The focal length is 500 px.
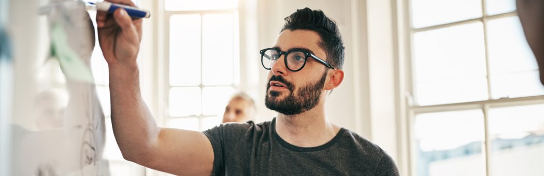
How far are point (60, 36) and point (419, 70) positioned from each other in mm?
2138

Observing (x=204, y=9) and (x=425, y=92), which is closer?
(x=425, y=92)

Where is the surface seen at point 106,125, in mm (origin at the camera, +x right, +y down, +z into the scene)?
(-315, 72, 962)

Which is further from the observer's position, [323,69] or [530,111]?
[530,111]

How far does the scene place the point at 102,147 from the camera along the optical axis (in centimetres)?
91

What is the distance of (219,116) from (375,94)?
0.98 m

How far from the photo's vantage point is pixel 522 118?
2.16 meters

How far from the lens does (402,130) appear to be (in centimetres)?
253

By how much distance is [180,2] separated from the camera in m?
3.06

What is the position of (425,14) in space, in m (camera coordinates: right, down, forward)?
(0.77, -0.37, 2.53)

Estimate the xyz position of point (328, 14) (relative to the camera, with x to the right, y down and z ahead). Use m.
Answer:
(0.29, -0.38, 2.59)

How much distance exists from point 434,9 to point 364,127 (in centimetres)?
68

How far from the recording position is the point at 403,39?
2.58 m

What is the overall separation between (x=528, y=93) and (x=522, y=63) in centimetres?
14

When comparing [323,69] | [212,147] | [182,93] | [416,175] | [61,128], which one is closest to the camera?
[61,128]

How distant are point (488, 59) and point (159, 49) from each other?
5.74ft

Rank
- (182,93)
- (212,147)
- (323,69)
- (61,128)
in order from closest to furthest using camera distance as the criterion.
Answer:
(61,128) < (212,147) < (323,69) < (182,93)

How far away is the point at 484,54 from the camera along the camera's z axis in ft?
7.66

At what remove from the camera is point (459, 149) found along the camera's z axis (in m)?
2.39

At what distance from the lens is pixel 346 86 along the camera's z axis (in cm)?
256

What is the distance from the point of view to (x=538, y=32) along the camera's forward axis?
4.86 ft

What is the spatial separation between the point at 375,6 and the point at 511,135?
2.91ft

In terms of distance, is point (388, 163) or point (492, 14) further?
point (492, 14)
